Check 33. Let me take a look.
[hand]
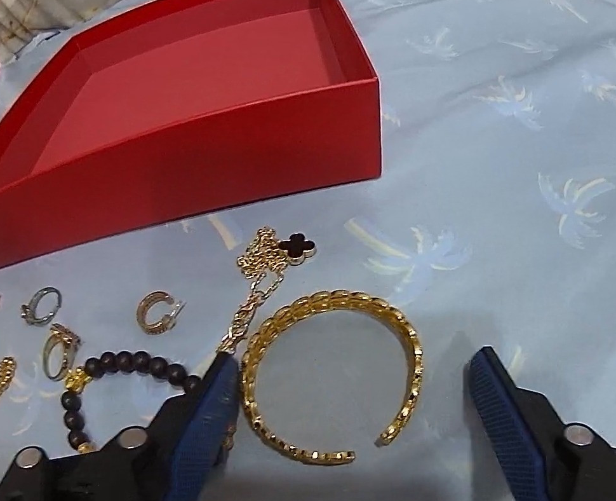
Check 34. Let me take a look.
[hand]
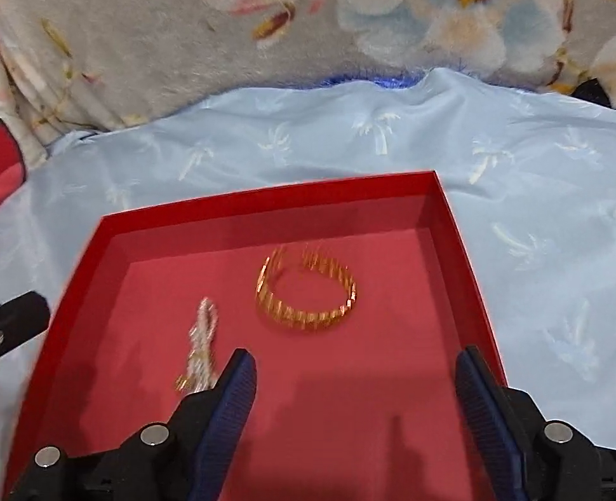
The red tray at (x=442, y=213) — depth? 21.9 centimeters
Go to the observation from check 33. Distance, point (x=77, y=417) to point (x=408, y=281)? 13.6 centimeters
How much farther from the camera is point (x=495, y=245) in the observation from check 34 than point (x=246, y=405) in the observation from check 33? 12.3 centimeters
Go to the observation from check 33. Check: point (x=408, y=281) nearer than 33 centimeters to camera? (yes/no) Yes
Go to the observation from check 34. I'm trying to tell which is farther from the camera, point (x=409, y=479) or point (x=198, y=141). Point (x=198, y=141)
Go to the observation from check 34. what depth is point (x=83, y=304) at 23.3 centimeters
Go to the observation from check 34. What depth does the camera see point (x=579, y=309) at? 19.6 centimeters
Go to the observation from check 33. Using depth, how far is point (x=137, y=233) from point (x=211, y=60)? 16.6 centimeters
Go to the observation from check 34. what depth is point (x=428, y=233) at 26.0 centimeters
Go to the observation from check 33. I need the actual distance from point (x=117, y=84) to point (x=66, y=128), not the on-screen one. 5.9 centimeters
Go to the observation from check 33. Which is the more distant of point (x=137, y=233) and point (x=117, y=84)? Point (x=117, y=84)
